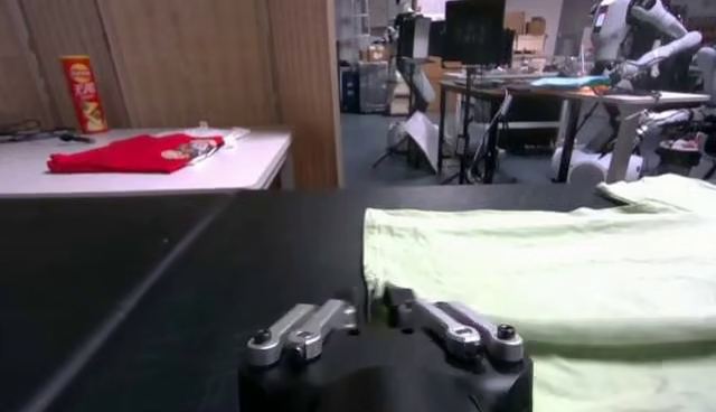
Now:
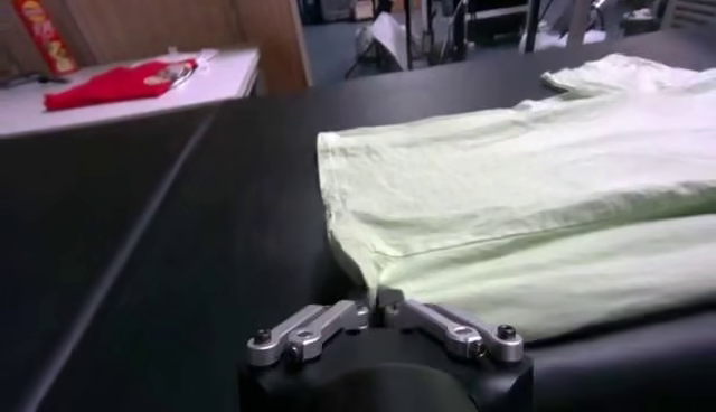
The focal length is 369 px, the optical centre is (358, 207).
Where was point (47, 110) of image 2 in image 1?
[49, 172]
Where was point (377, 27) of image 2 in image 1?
[411, 124]
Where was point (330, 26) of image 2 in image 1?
[365, 117]
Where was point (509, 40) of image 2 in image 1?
[540, 152]
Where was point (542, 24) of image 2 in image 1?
[575, 141]
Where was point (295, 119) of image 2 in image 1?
[319, 230]
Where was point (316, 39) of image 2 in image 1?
[350, 127]
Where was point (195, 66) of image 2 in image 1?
[220, 144]
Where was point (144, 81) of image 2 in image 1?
[162, 154]
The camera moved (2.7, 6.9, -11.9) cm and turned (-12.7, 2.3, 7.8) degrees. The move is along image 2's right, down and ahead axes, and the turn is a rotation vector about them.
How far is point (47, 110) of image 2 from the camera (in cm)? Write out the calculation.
Match in image 1: (49, 172)
Lens distortion: small
Corrected for the turn = (49, 172) rotated by (12.7, -2.3, -7.8) degrees = (4, 131)
Parallax in x = 4 - 47 = -43 px
Pixels from centre = 4 - 358 = -354 px
Depth = (focal length * move right - pixels from centre * move ahead) / parallax = (369 * 2.7 - (-354) * (-11.9)) / (-43) = (996.3 - 4212.6) / (-43) = -3216.3 / (-43) = 74.8 cm
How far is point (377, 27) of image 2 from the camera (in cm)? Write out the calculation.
Match in image 1: (411, 124)
Lens distortion: small
Corrected for the turn = (411, 124) rotated by (12.7, -2.3, -7.8) degrees = (381, 27)
Parallax in x = 381 - 377 = 4 px, too small to triangulate
Depth ~ 301.8 cm
